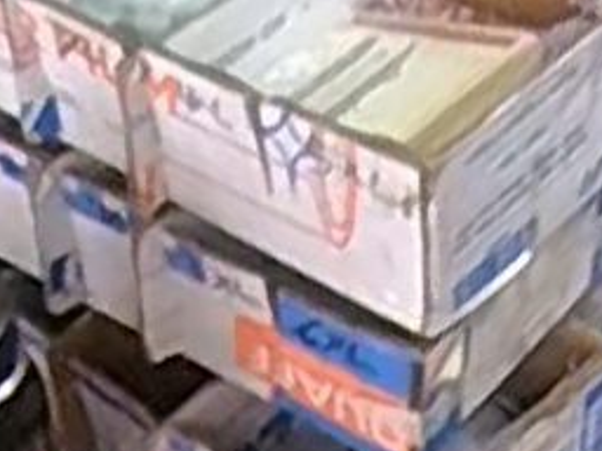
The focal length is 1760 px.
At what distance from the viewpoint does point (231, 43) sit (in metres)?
0.697

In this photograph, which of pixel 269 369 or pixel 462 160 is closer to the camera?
pixel 462 160

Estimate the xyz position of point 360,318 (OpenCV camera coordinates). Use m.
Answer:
(0.022, 0.034, 0.653)

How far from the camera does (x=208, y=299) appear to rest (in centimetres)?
71.3

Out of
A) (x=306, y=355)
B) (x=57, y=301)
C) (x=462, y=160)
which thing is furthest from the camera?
(x=57, y=301)

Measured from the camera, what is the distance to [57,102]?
0.719 m

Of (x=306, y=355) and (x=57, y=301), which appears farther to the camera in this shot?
(x=57, y=301)

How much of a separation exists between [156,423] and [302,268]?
0.136 m

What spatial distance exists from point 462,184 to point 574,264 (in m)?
0.139

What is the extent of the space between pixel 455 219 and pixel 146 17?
0.156 meters

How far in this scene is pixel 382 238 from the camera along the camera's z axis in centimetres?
61.4

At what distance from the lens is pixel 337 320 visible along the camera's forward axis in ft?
2.168

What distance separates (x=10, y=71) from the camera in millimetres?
719

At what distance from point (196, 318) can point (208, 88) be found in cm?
11.7

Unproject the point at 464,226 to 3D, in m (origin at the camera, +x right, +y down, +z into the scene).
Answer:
(0.057, 0.000, 0.618)

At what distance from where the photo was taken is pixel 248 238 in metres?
0.677

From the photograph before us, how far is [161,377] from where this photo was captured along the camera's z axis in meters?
0.748

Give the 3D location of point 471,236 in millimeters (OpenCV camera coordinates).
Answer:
(61, 4, 626)

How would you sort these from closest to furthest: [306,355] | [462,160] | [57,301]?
[462,160] → [306,355] → [57,301]

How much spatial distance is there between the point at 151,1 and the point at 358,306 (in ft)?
0.500

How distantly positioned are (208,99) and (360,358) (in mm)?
112

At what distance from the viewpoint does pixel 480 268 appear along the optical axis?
0.644m
